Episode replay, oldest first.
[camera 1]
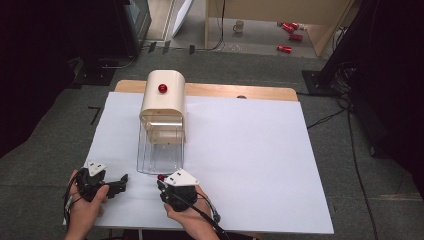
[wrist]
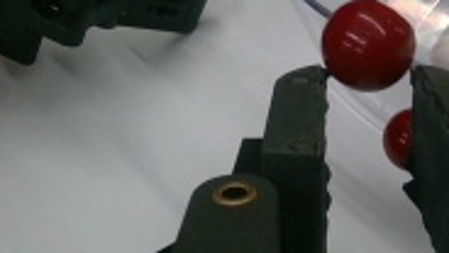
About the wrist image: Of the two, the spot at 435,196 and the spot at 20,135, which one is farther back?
spot at 20,135
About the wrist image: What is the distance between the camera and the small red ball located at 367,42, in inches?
3.7
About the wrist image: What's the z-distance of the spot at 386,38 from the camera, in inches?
3.8
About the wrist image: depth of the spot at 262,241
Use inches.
2.5
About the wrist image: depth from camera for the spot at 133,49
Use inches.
9.4
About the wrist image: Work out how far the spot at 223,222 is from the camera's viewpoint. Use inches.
2.6
